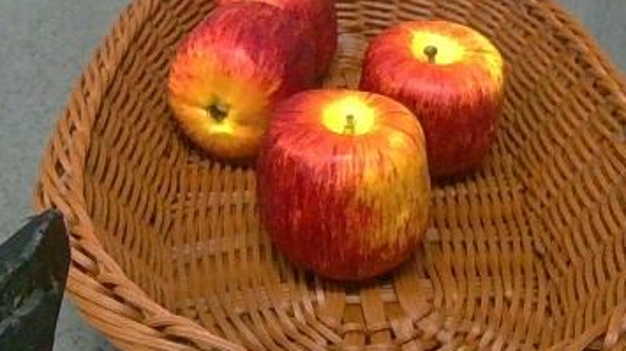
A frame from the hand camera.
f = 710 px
[INFO] the apple basket at pixel x=519, y=314 vertical offset from gripper line, gripper frame (centimetres; positive means up): -13.9
[INFO] the red-and-yellow apple at pixel x=247, y=55 left or right of hand: left
[INFO] TCP to the apple basket at pixel x=519, y=314 along tool axis (centimetres): 10.4
[INFO] forward gap from the fingertips along the gripper's pointing direction to the red-and-yellow apple at pixel x=247, y=55 (centimetres): 19.4
[INFO] the apple basket at pixel x=519, y=314 lateral offset from the fingertips (centimetres; count right as positive): 7.7
